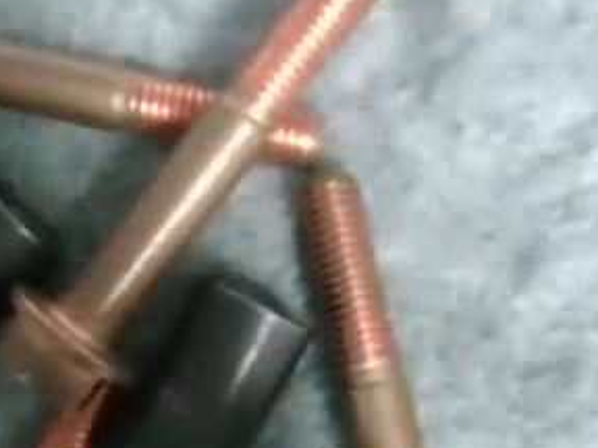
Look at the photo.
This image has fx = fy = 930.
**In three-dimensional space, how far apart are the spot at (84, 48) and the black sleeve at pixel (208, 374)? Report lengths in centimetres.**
Approx. 5.5 centimeters

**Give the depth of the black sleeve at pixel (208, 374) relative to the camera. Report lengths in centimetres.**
Approx. 11.9 centimeters

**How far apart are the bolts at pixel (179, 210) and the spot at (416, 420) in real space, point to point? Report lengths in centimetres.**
Approx. 4.3 centimeters

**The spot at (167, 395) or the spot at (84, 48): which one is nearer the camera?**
The spot at (167, 395)

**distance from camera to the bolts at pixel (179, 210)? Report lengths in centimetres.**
Approx. 12.1 centimeters

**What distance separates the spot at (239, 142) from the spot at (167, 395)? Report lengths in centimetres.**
Approx. 3.4 centimeters

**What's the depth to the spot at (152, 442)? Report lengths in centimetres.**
Approx. 11.8 centimeters

